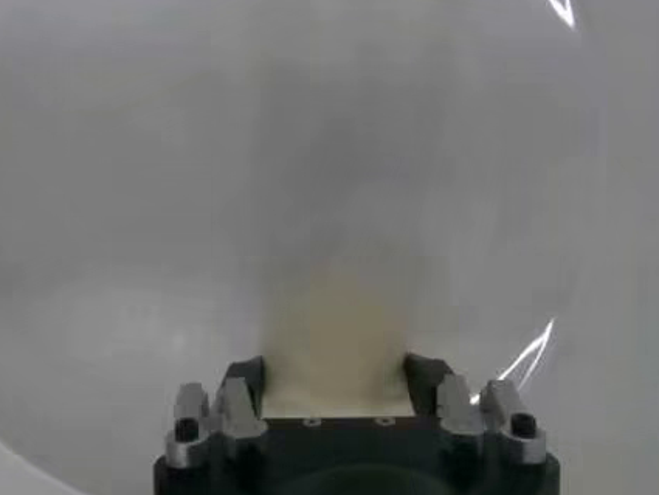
The range offset of the point at [630, 48] beyond the point at [200, 481] is 139 mm.
The estimated distance from the point at [200, 481] to the point at [416, 22] is 208 mm.
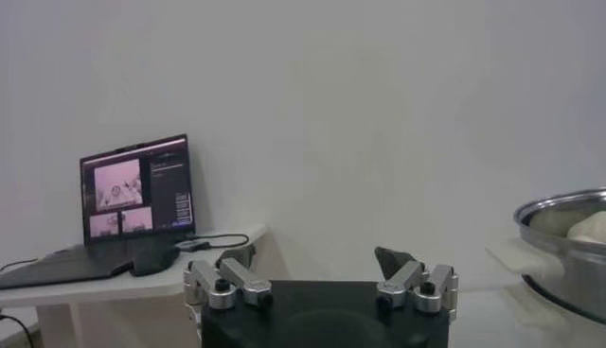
The estimated distance from the point at [446, 208] to the point at [79, 318] is 1074 mm.
